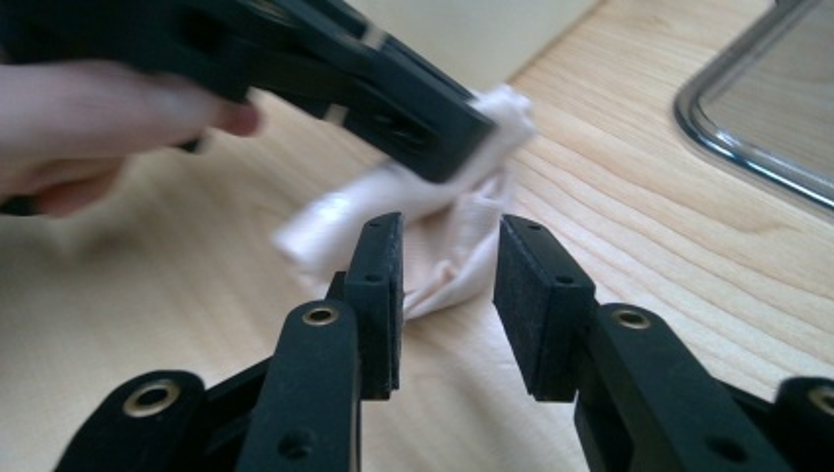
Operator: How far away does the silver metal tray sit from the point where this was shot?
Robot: 18.2 cm
